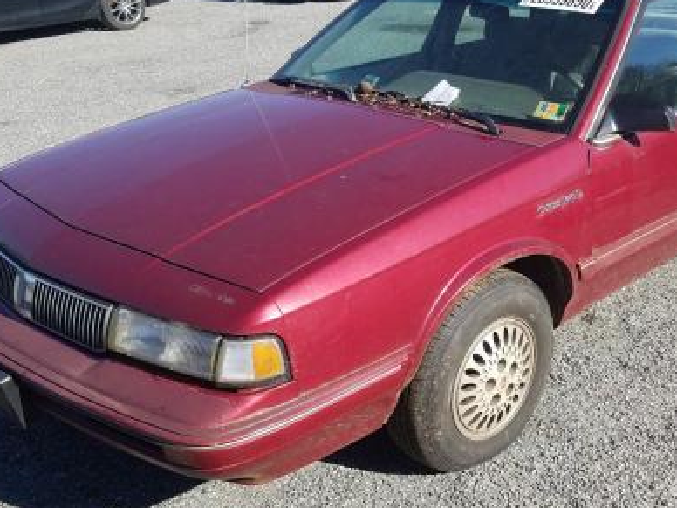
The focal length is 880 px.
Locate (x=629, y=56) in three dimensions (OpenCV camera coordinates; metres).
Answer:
(1.13, -0.77, 3.38)

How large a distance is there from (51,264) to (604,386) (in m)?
2.19

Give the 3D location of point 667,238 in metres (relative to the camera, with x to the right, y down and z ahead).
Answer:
(1.40, -0.07, 3.68)

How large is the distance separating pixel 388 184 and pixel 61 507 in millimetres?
1546

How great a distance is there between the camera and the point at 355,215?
2726mm

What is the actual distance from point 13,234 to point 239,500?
3.83ft

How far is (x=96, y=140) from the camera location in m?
3.65

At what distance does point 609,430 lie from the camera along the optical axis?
3290 mm

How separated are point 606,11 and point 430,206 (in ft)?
4.37

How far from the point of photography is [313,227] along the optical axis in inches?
105

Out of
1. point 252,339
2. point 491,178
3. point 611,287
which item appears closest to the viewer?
point 252,339

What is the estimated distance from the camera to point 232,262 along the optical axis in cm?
256

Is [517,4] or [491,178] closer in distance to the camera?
[491,178]

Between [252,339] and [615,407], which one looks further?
[615,407]

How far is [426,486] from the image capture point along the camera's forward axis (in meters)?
3.05

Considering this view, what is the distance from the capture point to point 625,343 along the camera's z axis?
3910mm

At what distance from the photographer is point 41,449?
3341 millimetres

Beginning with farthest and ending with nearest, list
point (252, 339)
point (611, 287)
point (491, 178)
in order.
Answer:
point (611, 287) → point (491, 178) → point (252, 339)

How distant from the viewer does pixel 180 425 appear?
7.83 feet

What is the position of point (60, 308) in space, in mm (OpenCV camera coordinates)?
(-841, 164, 2736)

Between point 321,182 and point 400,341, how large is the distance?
0.62m

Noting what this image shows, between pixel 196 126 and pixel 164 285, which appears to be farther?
pixel 196 126

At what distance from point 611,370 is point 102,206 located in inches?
85.4
